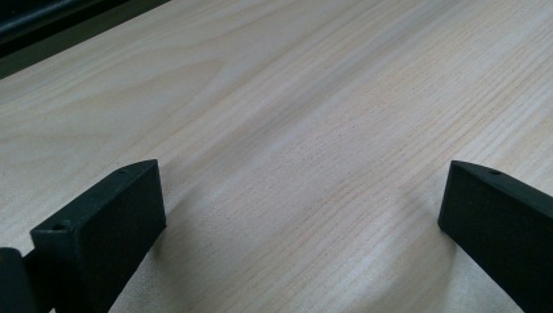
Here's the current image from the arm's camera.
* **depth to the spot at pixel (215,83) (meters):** 0.176
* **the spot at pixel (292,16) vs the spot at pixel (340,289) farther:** spot at pixel (292,16)
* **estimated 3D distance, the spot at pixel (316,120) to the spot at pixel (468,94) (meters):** 0.100
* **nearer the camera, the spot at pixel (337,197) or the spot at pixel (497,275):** spot at pixel (497,275)
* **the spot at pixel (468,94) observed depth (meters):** 0.179
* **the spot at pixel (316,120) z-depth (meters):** 0.167
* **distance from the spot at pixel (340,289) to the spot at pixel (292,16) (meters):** 0.181
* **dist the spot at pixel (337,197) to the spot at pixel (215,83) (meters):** 0.100
